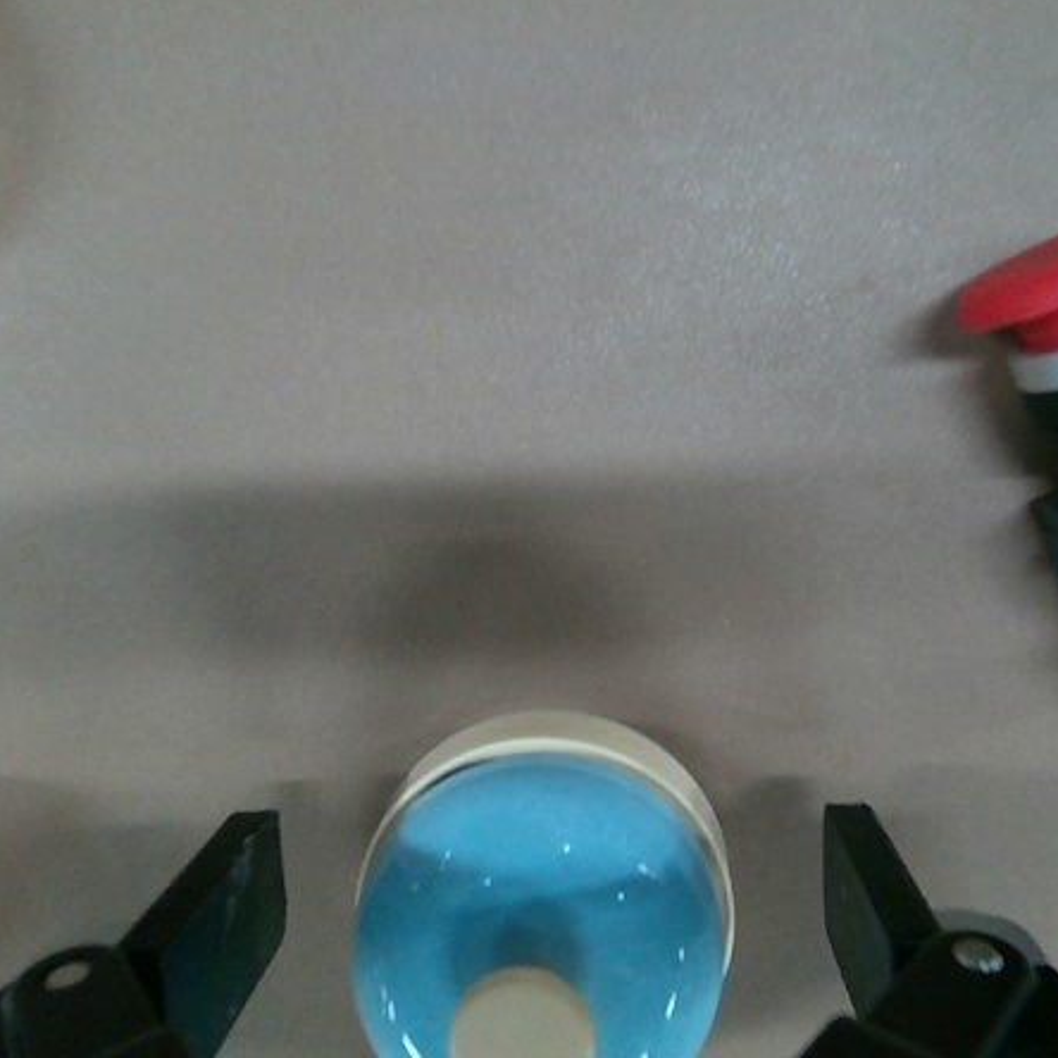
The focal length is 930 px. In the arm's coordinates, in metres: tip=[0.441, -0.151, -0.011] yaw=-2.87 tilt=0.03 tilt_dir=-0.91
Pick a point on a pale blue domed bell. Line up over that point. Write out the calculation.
Pale blue domed bell: at (539, 897)
Where the gripper would land: (552, 825)
Error right in the picture ~ 0.001 m
Error up in the picture ~ 0.003 m
Picture right, in the arm's axes = (cos(yaw), sin(yaw)) = (cos(-2.87), sin(-2.87)) = (-0.963, -0.268)
Picture up, in the arm's axes = (-sin(yaw), cos(yaw)) = (0.268, -0.963)
Move = error right * picture right + error up * picture up = 0.001 * (-0.963, -0.268) + 0.003 * (0.268, -0.963) = (0.000, -0.003) m
New position = tip + move = (0.441, -0.151) + (0.000, -0.003) = (0.441, -0.154) m
Length of the move = sqrt(0.000**2 + (-0.003)**2) = 0.003 m
Already lined up (within 0.02 m)? 0.003 < 0.02, so yes
